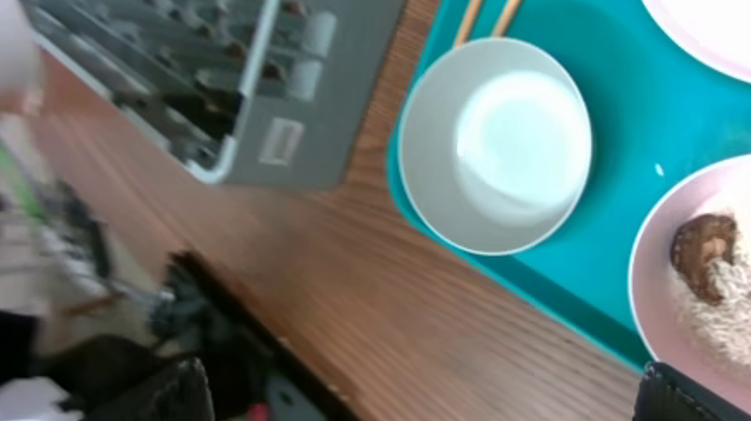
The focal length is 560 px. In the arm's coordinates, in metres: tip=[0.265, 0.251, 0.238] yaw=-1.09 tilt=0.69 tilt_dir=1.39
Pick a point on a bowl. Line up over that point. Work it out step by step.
Bowl: at (495, 136)
Going straight down, the gripper lands at: (661, 251)
Error right in the image ~ -0.104 m
Error up in the image ~ 0.062 m
Image right, in the arm's axes = (cos(yaw), sin(yaw)) = (cos(-1.09), sin(-1.09)) = (0.462, -0.887)
Image up, in the arm's axes = (-sin(yaw), cos(yaw)) = (0.887, 0.462)
Move = error right * image right + error up * image up = -0.104 * (0.462, -0.887) + 0.062 * (0.887, 0.462) = (0.007, 0.121) m
Goal = tip + move = (0.265, 0.251) + (0.007, 0.121) = (0.272, 0.372) m
Length of the move = sqrt(0.007**2 + 0.121**2) = 0.121 m
Lined up before the move (within 0.02 m)? 0.121 >= 0.02, so no
